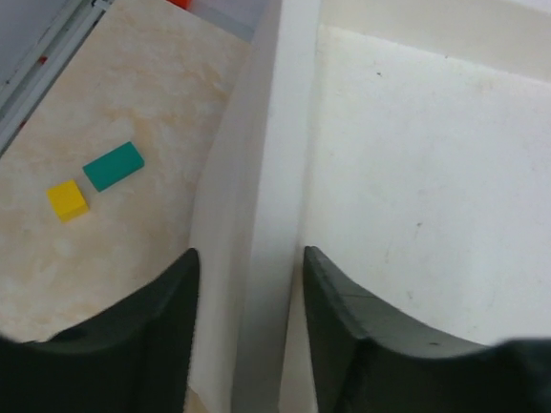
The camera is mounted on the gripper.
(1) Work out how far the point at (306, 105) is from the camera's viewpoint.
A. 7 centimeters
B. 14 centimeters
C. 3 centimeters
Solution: B. 14 centimeters
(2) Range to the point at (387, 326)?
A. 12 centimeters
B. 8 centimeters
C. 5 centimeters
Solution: B. 8 centimeters
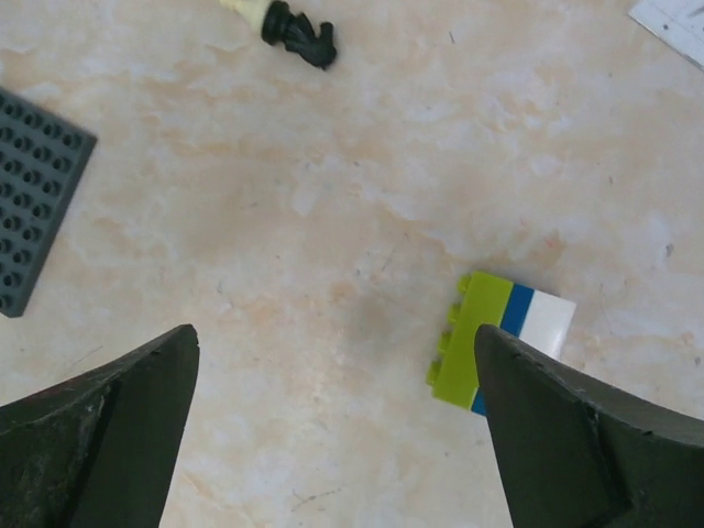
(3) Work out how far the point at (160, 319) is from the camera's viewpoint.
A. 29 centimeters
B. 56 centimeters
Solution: A. 29 centimeters
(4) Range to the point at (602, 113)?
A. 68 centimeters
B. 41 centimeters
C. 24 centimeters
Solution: C. 24 centimeters
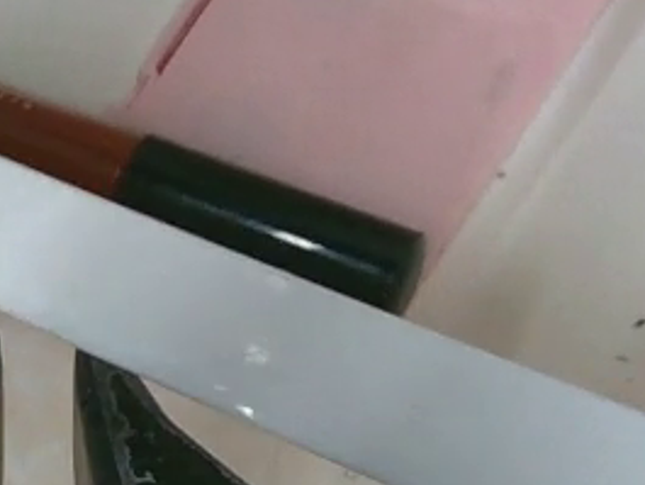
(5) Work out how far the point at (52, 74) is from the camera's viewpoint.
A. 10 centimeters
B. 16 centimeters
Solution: B. 16 centimeters
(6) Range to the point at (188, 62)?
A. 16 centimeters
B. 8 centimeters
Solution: A. 16 centimeters
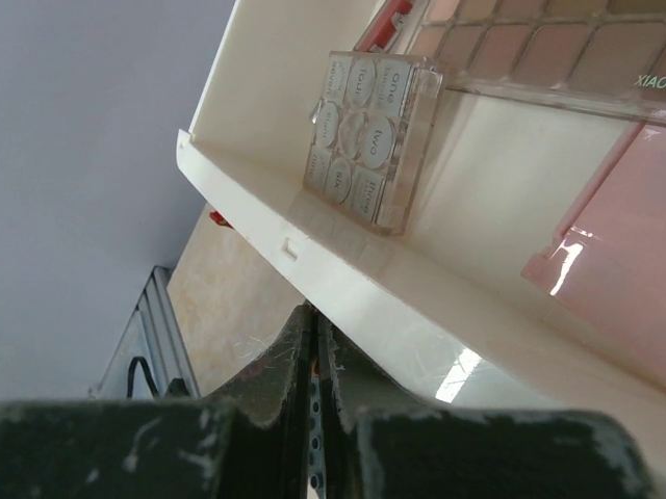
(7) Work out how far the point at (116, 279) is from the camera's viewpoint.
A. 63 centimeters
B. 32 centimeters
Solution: A. 63 centimeters
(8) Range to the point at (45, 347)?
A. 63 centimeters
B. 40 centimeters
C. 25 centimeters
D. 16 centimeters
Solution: A. 63 centimeters
